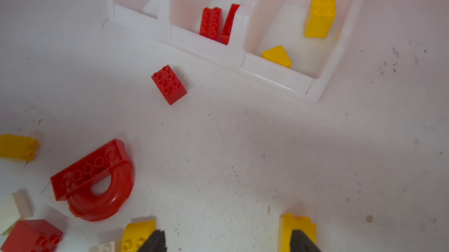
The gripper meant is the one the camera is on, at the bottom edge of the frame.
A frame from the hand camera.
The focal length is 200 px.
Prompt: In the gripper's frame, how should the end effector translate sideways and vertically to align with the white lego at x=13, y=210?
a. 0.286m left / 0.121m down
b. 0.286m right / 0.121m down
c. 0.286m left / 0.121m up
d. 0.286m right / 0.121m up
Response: a

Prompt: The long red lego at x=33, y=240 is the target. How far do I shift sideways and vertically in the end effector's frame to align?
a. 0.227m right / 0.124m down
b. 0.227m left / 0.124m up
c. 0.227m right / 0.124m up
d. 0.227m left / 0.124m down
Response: d

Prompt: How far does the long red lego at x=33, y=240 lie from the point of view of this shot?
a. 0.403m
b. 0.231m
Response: b

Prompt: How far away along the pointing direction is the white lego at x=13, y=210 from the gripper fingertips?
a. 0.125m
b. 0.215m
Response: a

